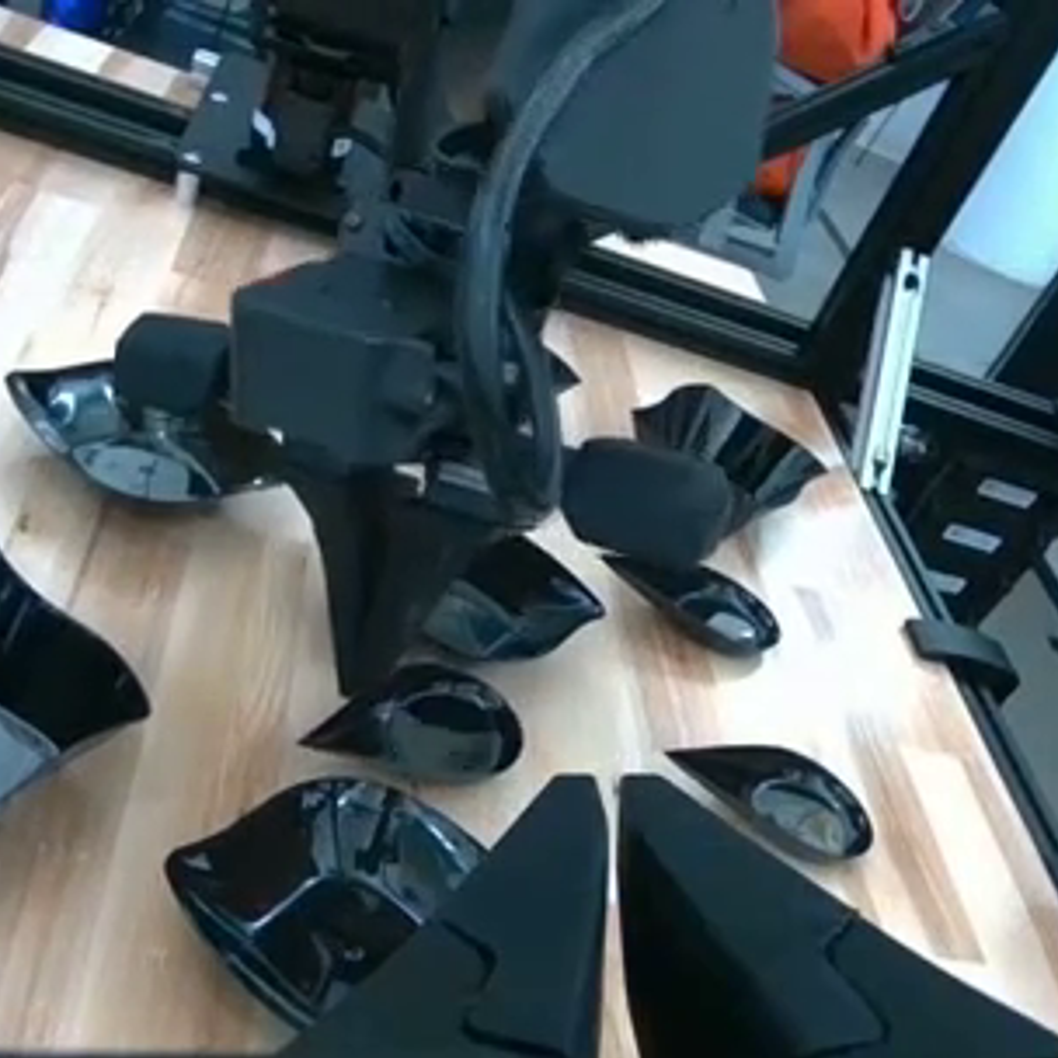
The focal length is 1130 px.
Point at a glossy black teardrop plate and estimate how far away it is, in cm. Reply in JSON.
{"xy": [429, 725], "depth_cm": 38.1}
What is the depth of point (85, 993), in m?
0.29
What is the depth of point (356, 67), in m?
0.62
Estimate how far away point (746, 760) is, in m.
0.43
